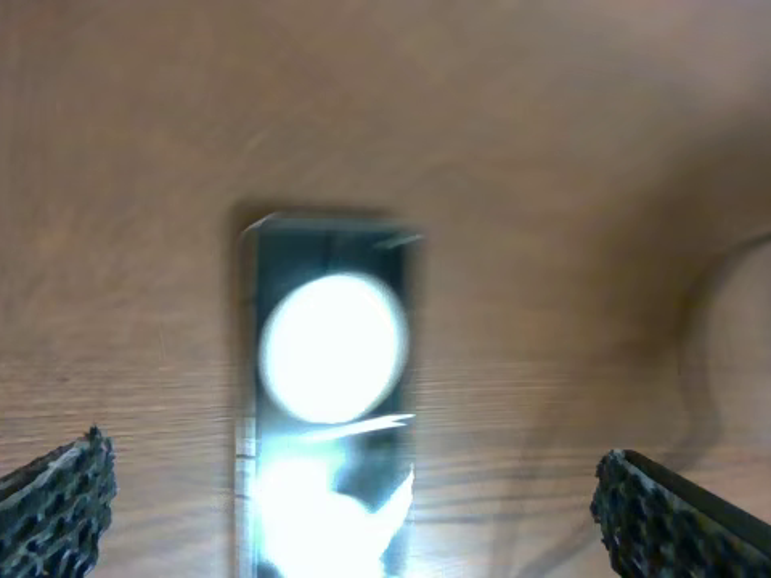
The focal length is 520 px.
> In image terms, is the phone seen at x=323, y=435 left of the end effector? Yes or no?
Yes.
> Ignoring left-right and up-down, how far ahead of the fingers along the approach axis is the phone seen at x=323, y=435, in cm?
7.7 cm.
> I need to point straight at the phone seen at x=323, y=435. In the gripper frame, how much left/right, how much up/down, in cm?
Left: 1.5 cm; down: 6.0 cm.
